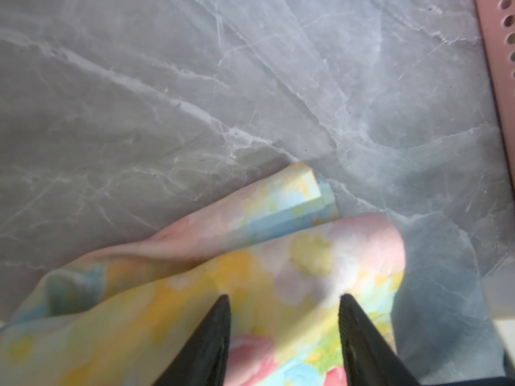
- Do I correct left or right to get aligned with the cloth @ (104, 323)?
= left
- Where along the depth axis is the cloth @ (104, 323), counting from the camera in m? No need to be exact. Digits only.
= 0.09
